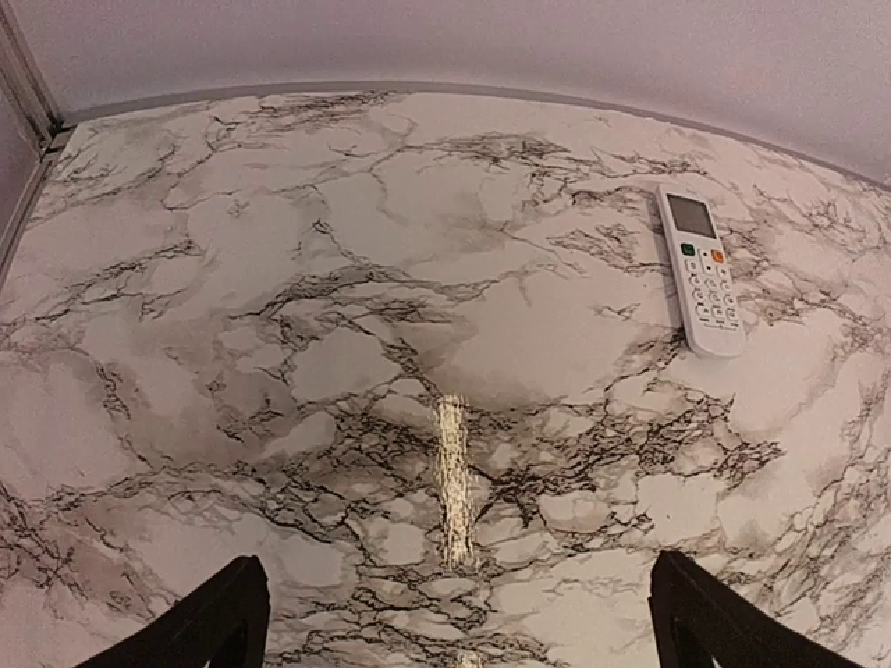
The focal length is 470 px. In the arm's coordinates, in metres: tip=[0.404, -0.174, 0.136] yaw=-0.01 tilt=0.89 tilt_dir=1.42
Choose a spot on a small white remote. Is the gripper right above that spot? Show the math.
Small white remote: at (710, 309)
Spot straight below the gripper: (418, 572)
Error right in the image ≈ 0.184 m
Error up in the image ≈ 0.145 m
Image right, in the arm's axes = (cos(yaw), sin(yaw)) = (cos(-0.01), sin(-0.01)) = (1.000, -0.010)
Image up, in the arm's axes = (-sin(yaw), cos(yaw)) = (0.010, 1.000)
Move = error right * image right + error up * image up = 0.184 * (1.000, -0.010) + 0.145 * (0.010, 1.000) = (0.185, 0.143) m
New position = tip + move = (0.404, -0.174) + (0.185, 0.143) = (0.589, -0.031) m
Distance to move = sqrt(0.185^2 + 0.143^2) = 0.234 m
Lined up (within 0.02 m)? 0.234 >= 0.02, so no
